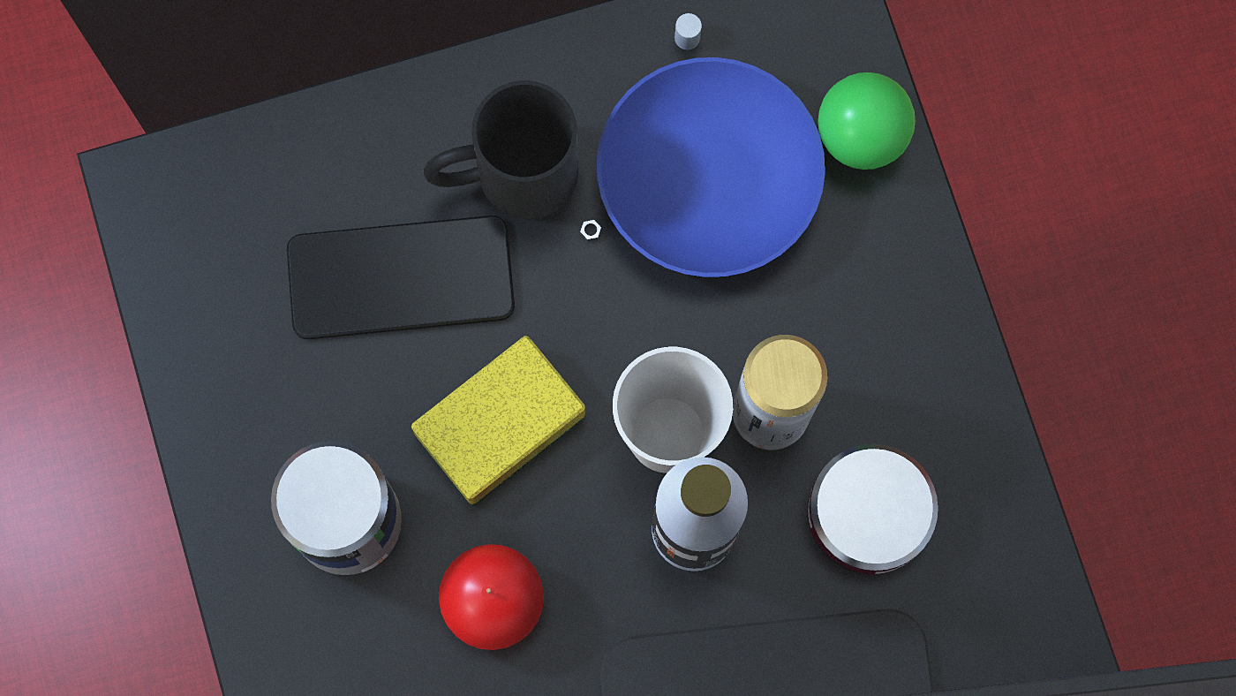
From where the picture was taken, the phone at pixel (400, 277) is about 1.6 m away.
The distance between the camera and the cap at pixel (688, 31) comes out to 1.6 m.
Between the mug at pixel (517, 147) and the point at (927, 106), the one lying at greater depth is the point at (927, 106).
The distance between the lens and the point at (938, 116) is 2.3 m.
The distance between the camera and the nut at pixel (593, 224) comes out to 1.6 m.
The point at (1033, 672) and the point at (63, 27) differ in depth, and the closer of them is the point at (1033, 672).
Of the point at (194, 308) and the point at (993, 87), the camera is farther from the point at (993, 87).
The camera depth at the point at (764, 350) is 1.4 m.
